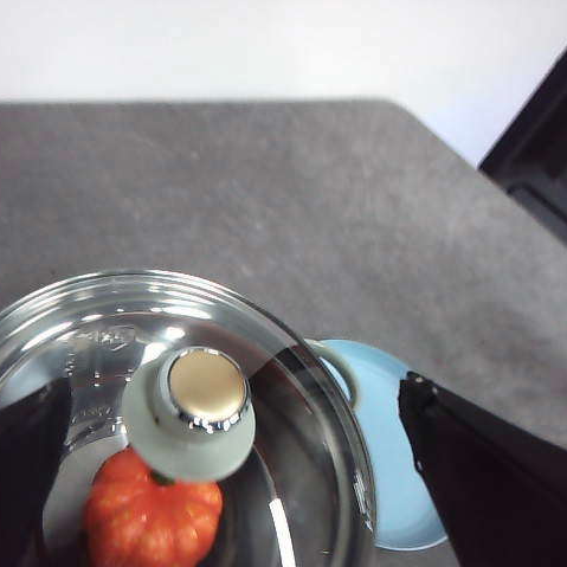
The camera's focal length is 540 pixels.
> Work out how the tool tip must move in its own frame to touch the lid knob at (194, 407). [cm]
Left by 2.0 cm; down by 7.0 cm; forward by 9.9 cm
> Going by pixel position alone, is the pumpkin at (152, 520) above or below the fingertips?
Below
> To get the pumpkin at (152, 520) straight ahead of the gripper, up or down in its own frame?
Down
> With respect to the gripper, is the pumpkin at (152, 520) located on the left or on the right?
Left
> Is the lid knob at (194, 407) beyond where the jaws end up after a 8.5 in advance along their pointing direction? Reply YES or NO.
NO
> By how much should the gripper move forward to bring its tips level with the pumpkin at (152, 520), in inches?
Approximately 4.6 in
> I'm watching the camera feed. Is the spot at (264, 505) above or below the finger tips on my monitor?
Below
